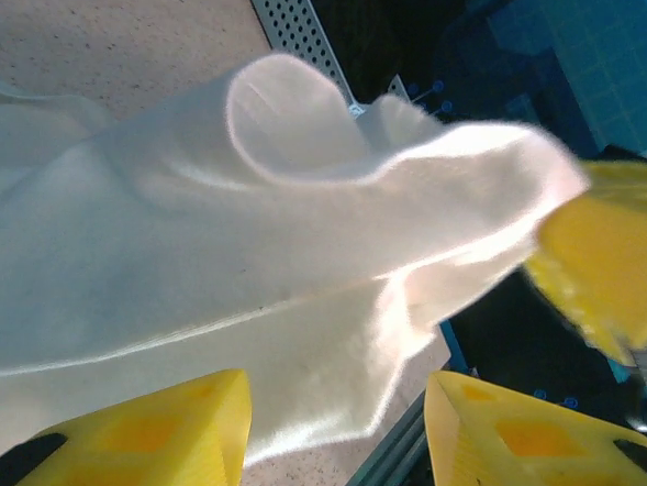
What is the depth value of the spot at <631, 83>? The distance from the camera to the spot at <631, 83> comes out to 21.3 inches.
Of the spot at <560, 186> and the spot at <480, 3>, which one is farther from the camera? In this photo, of the spot at <480, 3> and the spot at <560, 186>, the more distant one is the spot at <480, 3>.
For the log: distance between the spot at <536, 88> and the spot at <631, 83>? The straight-line distance between the spot at <536, 88> and the spot at <631, 83> is 4.5 inches.
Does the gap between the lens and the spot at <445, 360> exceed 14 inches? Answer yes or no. yes
